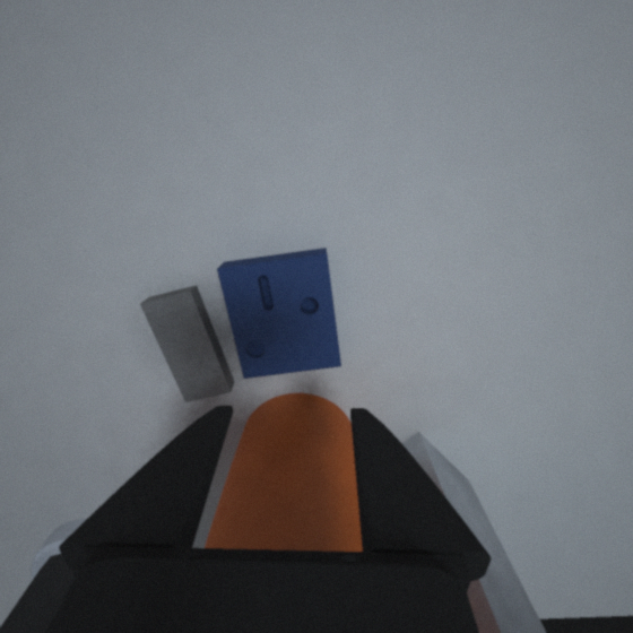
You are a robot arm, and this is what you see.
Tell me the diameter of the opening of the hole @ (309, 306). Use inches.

0.4 inches

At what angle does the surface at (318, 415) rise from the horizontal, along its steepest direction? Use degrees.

87 deg

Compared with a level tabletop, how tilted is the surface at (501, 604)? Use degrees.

90 deg

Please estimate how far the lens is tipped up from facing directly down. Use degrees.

22 deg

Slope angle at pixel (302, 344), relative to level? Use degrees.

0 deg

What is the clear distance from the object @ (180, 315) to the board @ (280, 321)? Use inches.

0.5 inches

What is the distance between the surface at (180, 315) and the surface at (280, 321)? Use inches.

2.3 inches

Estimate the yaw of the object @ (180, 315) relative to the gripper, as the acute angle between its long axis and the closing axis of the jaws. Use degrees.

75 deg

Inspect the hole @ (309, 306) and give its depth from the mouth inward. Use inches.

0.3 inches

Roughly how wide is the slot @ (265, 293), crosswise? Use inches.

0.2 inches

